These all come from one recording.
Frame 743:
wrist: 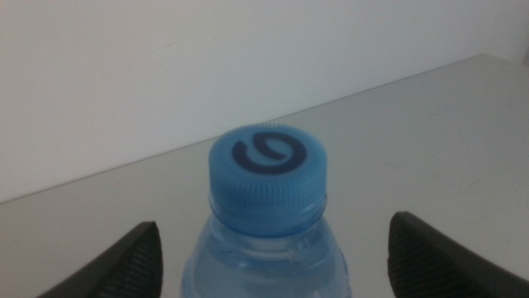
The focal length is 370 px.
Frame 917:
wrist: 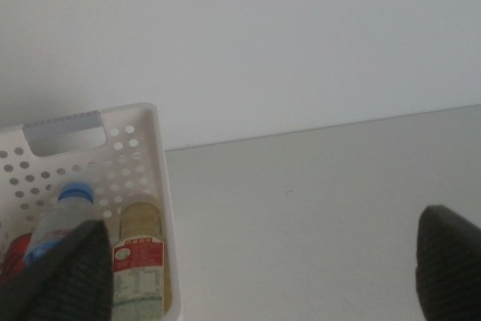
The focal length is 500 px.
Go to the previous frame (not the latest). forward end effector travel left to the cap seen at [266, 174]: 8 in
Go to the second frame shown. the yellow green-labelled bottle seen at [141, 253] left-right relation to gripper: left
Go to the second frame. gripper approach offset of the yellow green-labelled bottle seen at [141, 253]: 10 in
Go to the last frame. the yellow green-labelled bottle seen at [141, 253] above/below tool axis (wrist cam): 8 in down
